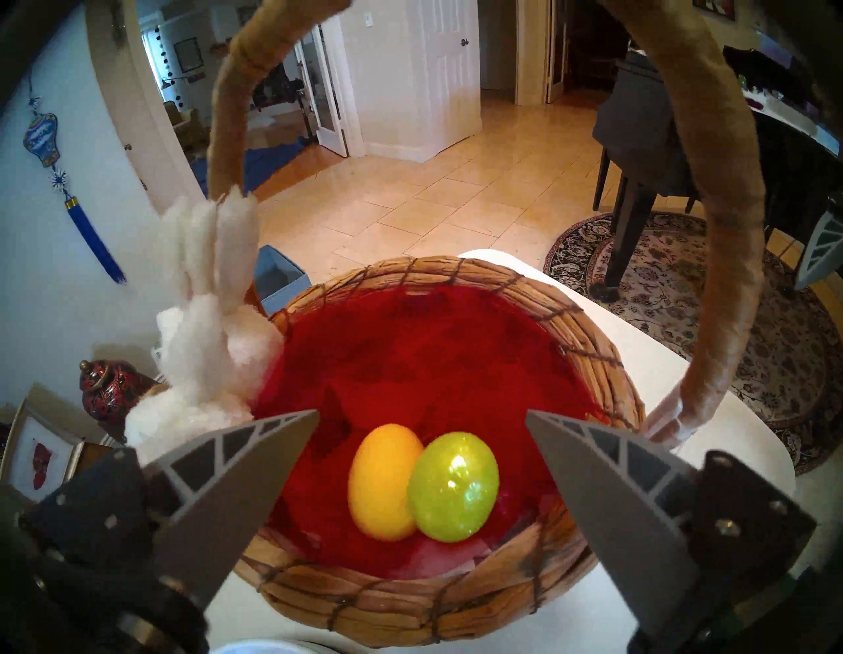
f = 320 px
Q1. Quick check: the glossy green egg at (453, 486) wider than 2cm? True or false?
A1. true

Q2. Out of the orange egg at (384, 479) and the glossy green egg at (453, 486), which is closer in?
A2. glossy green egg

